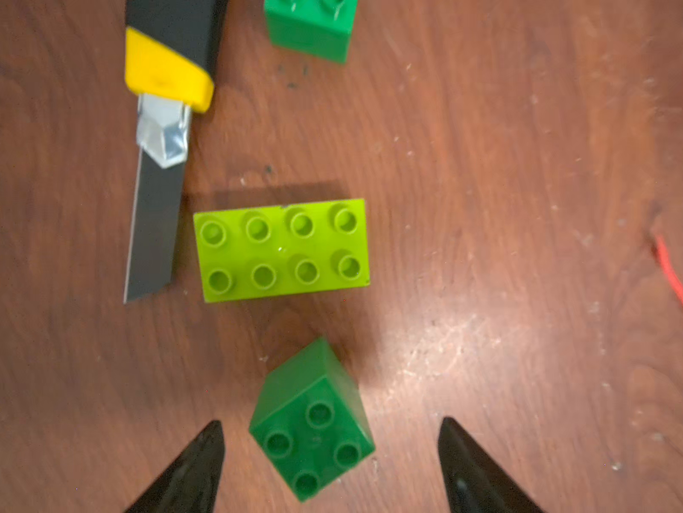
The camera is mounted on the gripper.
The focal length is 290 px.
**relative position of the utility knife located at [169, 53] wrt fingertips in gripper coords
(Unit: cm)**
6.0 cm left, 10.5 cm up and 6.3 cm forward.

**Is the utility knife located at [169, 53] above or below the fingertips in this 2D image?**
Above.

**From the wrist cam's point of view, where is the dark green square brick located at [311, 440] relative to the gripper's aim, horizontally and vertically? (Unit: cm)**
0.8 cm left and 0.3 cm down.

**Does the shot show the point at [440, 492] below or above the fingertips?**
Below.

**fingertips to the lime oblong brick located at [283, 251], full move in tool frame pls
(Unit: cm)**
1.9 cm left, 4.4 cm up and 3.6 cm forward.

